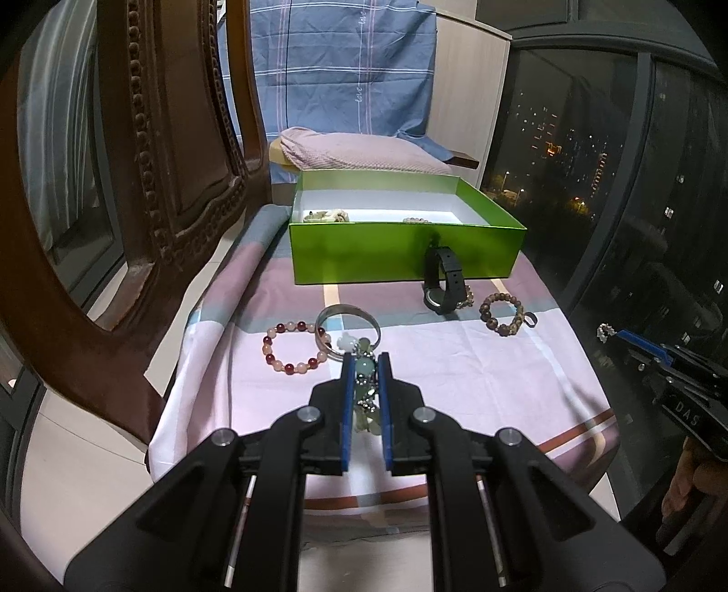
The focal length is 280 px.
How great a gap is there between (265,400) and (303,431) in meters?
0.139

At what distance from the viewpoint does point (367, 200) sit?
1.477 ft

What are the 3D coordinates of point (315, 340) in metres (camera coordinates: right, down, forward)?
(-0.043, 0.045, 0.239)

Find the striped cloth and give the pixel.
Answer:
(477, 382)

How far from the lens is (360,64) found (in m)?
0.831

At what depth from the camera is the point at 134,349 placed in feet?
0.387

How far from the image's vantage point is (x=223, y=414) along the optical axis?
16.4 centimetres

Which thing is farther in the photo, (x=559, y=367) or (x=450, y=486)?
(x=559, y=367)

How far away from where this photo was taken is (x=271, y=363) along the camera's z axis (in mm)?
211

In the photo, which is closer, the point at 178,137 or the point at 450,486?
the point at 450,486

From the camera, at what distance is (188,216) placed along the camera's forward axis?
0.623 feet

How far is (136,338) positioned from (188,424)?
0.071 m

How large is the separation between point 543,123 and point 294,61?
100.3cm

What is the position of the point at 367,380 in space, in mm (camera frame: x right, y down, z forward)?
(2, 40, 117)

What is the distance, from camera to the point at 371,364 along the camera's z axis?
121mm

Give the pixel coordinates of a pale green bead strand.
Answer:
(366, 390)

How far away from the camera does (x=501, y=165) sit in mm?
1115

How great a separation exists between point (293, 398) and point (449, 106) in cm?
126.2

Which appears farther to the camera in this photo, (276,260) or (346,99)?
(346,99)
